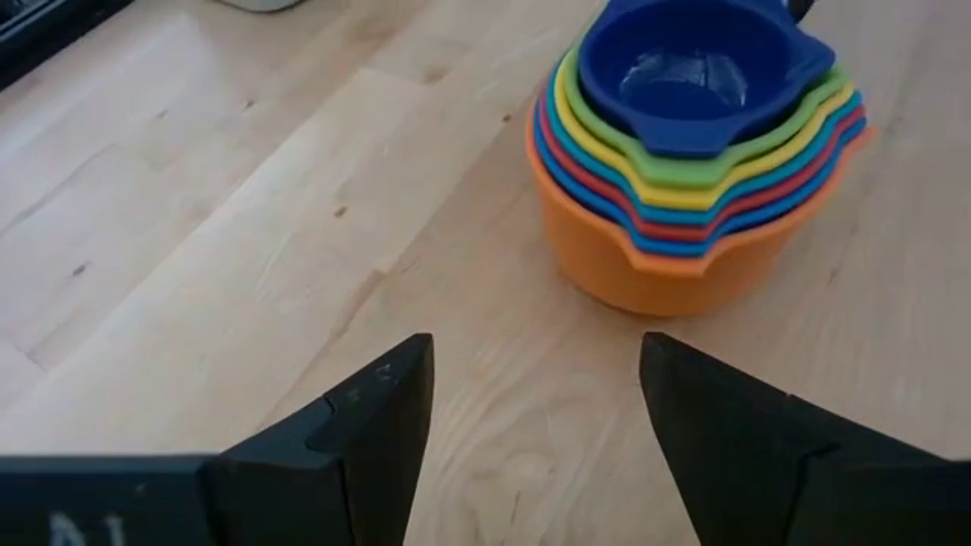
Query: Tool frame: the dark blue measuring cup's up/down offset from the tool axis (mm)? Positive means down.
Result: -64
Query: How far do I shift left or right to line up with the dark blue measuring cup (mm)? Use signs: + is right.
Result: +48
